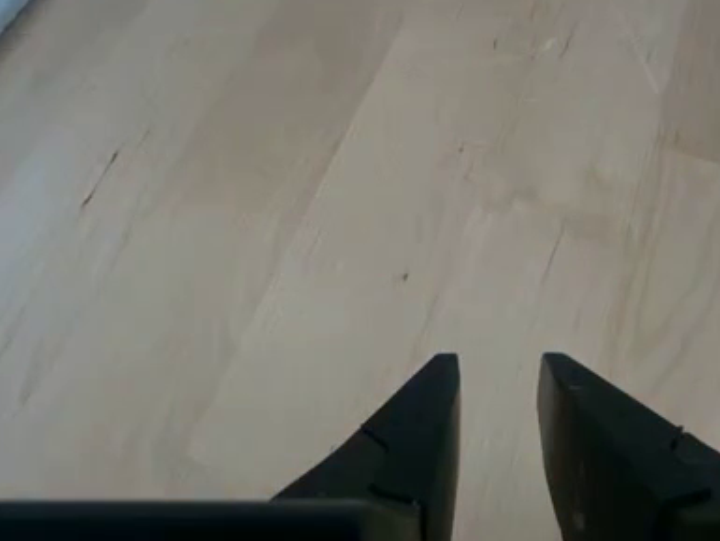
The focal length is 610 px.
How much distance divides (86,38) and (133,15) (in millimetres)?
19

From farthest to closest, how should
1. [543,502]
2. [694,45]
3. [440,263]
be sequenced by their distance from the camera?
[694,45] > [440,263] > [543,502]

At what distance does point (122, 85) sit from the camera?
0.753 feet

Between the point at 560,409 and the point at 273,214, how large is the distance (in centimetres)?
13.5

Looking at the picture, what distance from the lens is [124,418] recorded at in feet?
0.57

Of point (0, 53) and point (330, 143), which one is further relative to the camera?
point (0, 53)

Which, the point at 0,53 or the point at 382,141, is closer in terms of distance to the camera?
the point at 382,141

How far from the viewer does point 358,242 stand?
190 millimetres

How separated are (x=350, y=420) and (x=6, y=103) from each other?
0.17 meters

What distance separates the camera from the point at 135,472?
167mm

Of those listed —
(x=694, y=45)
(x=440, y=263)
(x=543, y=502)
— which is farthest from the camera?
(x=694, y=45)

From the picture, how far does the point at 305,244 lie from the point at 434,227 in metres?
0.04

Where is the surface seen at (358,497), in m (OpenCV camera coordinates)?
(0.000, 0.023, 0.060)

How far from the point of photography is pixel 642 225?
0.18 meters

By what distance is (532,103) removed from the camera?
0.21 m

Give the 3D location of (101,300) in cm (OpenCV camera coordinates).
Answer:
(-7.6, 0.9, 19.1)

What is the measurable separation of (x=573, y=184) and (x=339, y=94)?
3.44 inches

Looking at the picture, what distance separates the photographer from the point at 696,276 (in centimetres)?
17.2

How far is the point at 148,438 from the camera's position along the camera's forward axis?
170 mm

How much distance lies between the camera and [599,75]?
0.690 ft

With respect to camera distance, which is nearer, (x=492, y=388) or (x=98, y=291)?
(x=492, y=388)

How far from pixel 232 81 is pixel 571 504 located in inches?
7.54

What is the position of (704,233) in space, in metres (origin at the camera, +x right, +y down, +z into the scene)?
(0.108, -0.012, 0.178)
